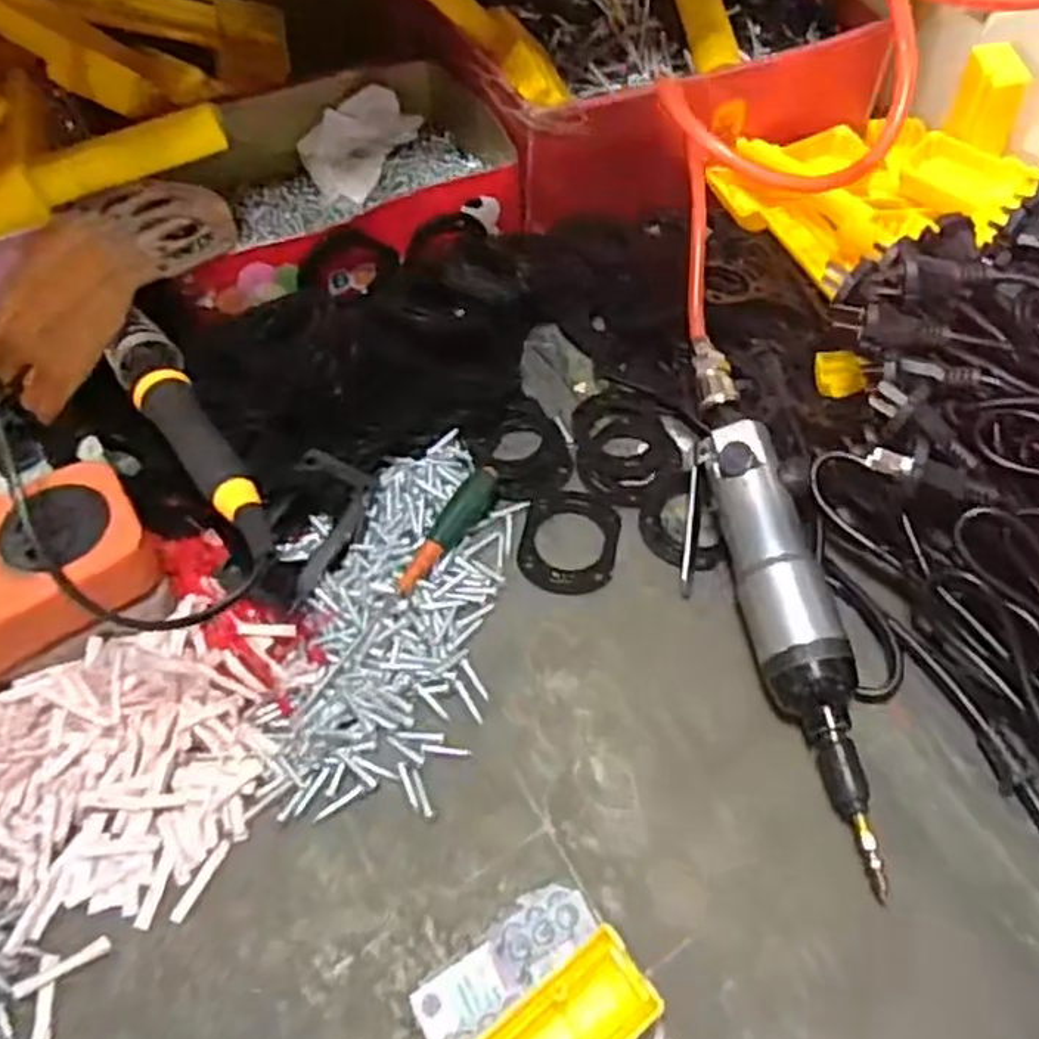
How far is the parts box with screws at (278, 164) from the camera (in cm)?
56.3
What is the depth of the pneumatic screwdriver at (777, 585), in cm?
43.3
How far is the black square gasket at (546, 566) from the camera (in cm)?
46.6
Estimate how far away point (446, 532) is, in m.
0.440
